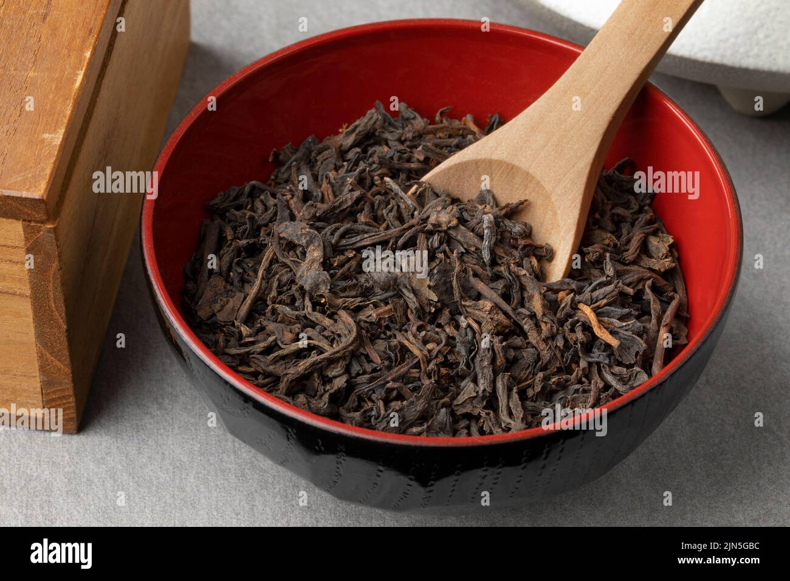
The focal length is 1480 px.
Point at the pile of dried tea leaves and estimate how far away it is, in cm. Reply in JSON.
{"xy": [436, 317], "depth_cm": 28.9}
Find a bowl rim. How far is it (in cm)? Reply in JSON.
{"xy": [387, 436], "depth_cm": 25.8}
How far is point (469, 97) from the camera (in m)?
0.33
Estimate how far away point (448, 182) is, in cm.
30.7
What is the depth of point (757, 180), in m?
0.37
